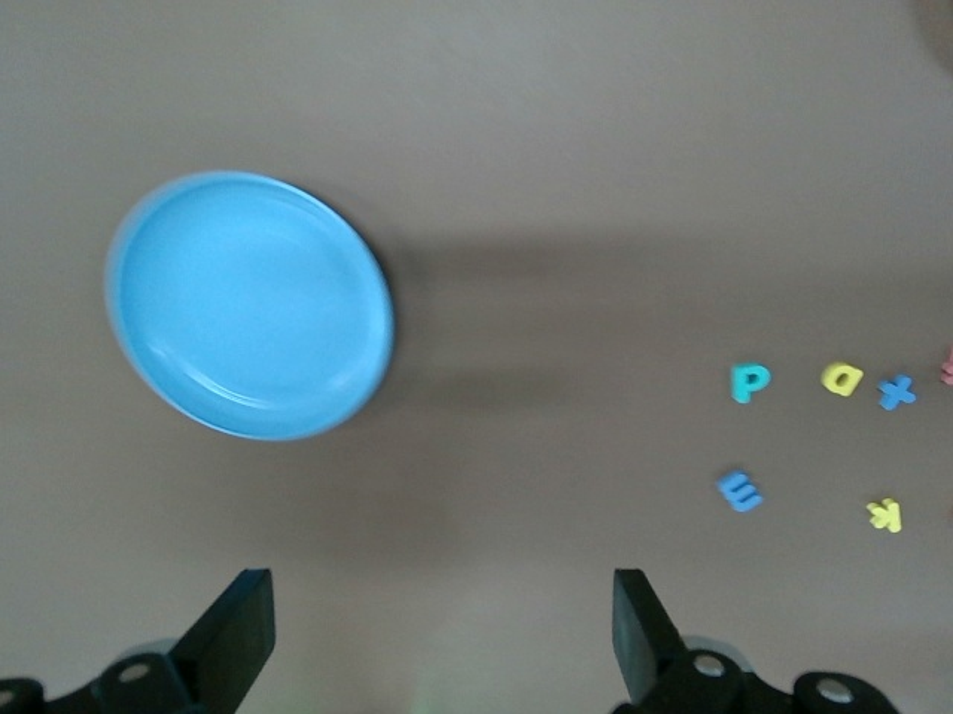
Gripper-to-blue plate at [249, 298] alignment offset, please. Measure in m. 0.162m to the left; 0.087m up
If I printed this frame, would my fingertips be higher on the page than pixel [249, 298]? no
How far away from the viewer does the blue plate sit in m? about 0.428m
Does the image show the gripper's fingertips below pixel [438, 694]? no
